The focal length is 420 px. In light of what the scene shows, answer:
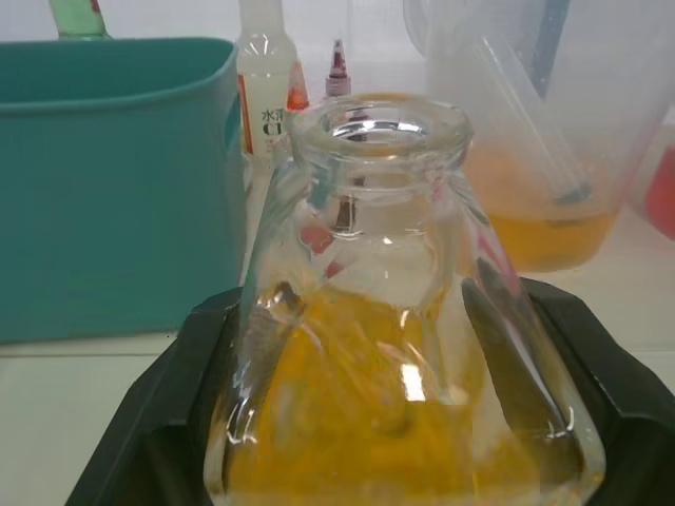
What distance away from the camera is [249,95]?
0.414 metres

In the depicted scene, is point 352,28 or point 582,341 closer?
point 582,341

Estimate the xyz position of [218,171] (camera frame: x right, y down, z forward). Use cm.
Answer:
(-6.9, -4.6, 24.0)

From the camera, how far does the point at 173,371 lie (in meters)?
0.063

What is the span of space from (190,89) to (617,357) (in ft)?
0.640

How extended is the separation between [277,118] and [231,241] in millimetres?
204

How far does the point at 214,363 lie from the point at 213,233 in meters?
0.195

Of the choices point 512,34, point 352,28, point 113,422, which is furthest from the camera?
point 352,28

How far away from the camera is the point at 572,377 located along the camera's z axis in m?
0.065

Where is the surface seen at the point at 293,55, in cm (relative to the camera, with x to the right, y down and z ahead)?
(-4.4, -19.4, 41.1)

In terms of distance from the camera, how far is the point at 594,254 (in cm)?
34.4

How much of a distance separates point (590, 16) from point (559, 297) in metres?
0.233

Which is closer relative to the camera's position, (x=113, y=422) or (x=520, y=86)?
(x=113, y=422)

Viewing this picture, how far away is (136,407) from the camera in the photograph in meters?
0.060

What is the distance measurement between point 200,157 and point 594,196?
27.0 centimetres

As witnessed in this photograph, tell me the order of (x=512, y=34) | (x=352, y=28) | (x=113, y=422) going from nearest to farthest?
(x=113, y=422)
(x=512, y=34)
(x=352, y=28)

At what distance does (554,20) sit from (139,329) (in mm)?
315

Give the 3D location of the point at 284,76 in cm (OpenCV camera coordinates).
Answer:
(-5.3, -16.9, 40.2)

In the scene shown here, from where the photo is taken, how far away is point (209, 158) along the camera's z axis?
9.06 inches

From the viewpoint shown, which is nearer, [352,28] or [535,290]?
[535,290]

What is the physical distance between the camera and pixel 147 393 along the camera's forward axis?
6.1 centimetres

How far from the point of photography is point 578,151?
276mm

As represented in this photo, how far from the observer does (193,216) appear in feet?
0.775
